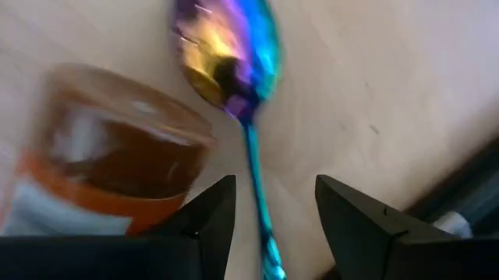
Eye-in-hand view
For the orange-labelled jar seen at (x=101, y=167) versus the iridescent spoon seen at (x=229, y=54) in the camera frame, the vertical direction is down.
From the jaws, the orange-labelled jar seen at (x=101, y=167) is off to the left as seen in the photo.
Taking the iridescent spoon seen at (x=229, y=54) as reference, the orange-labelled jar seen at (x=101, y=167) appears on the left side in the photo.
